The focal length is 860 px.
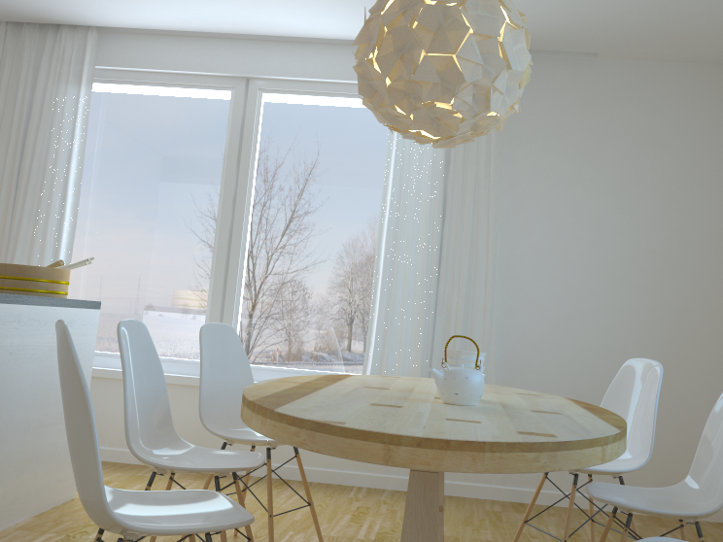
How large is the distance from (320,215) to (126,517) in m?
3.46

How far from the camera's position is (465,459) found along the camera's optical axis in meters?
1.84

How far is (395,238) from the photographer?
5.26 m

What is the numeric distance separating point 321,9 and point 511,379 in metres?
2.44

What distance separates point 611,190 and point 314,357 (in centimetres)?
209

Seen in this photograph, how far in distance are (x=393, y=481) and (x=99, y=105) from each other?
305 centimetres

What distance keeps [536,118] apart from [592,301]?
1.17 m

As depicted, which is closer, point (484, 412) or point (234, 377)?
point (484, 412)

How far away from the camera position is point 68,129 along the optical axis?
5524mm

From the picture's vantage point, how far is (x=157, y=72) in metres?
5.59

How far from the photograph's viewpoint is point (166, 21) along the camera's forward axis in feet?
17.3

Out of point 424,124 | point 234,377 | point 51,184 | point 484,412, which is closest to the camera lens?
point 484,412

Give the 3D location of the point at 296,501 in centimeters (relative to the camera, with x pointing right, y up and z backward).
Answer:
(-34, -120, -465)

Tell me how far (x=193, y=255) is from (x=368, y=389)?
276 centimetres

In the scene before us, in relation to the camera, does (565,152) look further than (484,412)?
Yes

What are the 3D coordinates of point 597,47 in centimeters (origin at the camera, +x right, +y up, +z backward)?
(142, 134, -503)

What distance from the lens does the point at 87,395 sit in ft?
6.29

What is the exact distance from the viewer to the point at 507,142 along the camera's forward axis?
207 inches

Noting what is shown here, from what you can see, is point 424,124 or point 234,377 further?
point 234,377

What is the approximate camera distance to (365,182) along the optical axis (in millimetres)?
5432

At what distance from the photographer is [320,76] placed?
17.8 ft

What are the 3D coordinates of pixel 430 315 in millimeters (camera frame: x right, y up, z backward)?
(412, -259, -5118)

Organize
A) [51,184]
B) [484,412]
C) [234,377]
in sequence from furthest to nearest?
[51,184], [234,377], [484,412]
